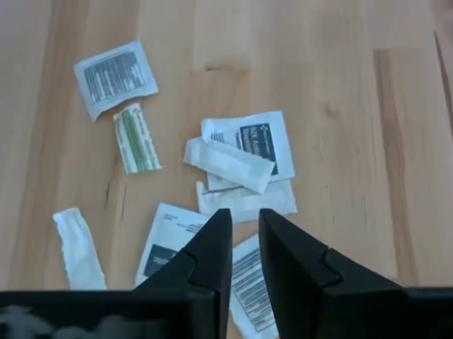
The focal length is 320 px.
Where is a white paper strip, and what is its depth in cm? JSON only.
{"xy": [244, 168], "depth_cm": 20.8}
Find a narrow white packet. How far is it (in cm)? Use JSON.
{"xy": [82, 266], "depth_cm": 20.2}
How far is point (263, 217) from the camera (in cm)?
9.7
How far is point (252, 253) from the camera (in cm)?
19.4
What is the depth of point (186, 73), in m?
0.23
